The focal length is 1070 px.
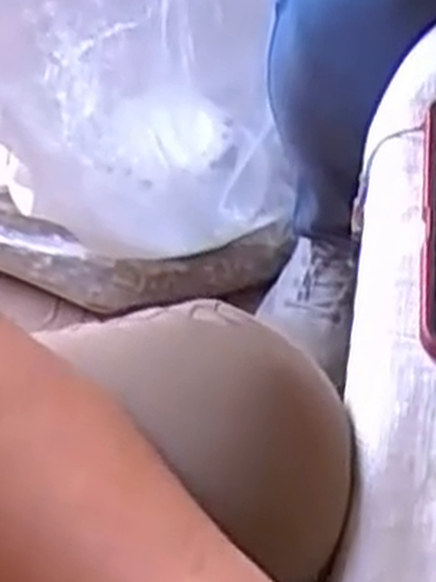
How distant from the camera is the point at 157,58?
779 millimetres

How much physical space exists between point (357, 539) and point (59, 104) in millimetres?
419

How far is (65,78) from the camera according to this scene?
727mm

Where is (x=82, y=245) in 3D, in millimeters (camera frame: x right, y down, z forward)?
(-119, -41, 955)

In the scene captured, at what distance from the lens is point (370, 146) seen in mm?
576

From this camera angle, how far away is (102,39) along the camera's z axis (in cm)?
71.7

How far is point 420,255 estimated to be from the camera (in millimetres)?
507

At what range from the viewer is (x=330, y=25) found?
0.60 meters

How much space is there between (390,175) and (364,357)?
0.11 m

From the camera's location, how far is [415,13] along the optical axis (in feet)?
1.93

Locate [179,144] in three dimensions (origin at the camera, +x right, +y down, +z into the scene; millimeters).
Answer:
(-31, -117, 853)

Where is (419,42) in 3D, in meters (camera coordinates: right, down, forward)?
(0.111, -0.137, 0.578)

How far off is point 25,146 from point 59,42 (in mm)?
106

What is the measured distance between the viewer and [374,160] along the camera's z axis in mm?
562

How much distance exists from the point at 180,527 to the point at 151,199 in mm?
551

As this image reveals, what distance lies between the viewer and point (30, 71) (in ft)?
2.38
